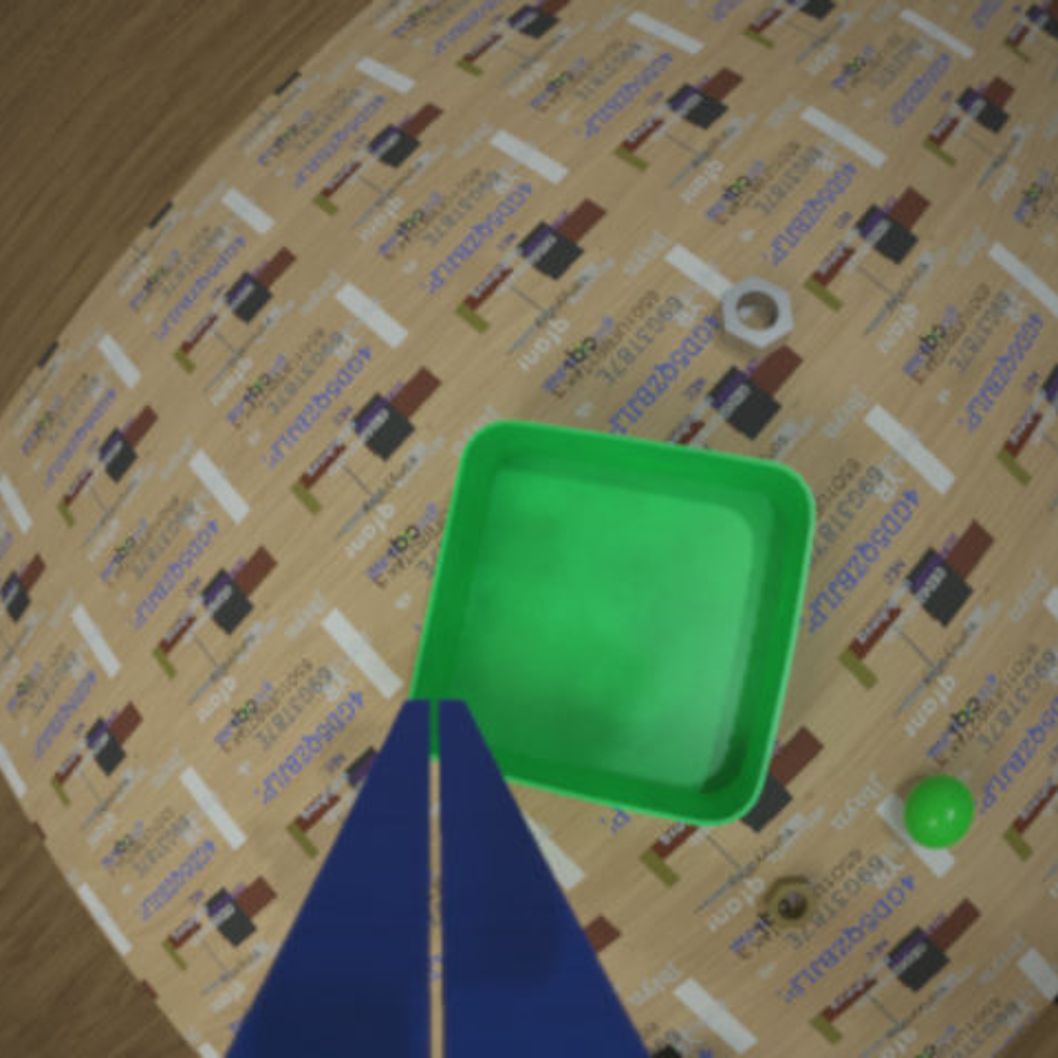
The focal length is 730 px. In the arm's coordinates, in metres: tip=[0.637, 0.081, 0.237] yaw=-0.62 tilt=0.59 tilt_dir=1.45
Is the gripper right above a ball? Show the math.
Ball: pixel (940, 812)
Spot straight below the gripper: (595, 659)
Error right in the picture ≈ 0.181 m
Error up in the picture ≈ -0.083 m
Picture right, in the arm's axes = (cos(yaw), sin(yaw)) = (cos(-0.62), sin(-0.62)) = (0.814, -0.581)
Picture up, in the arm's axes = (-sin(yaw), cos(yaw)) = (0.581, 0.814)
Move = error right · picture right + error up · picture up = 0.181 · (0.814, -0.581) + (-0.083) · (0.581, 0.814) = (0.099, -0.173) m
New position = tip + move = (0.637, 0.081) + (0.099, -0.173) = (0.736, -0.092) m
Distance to move = √(0.099² + (-0.173)²) = 0.199 m
Lined up (within 0.02 m)? 0.199 ≥ 0.02, so no
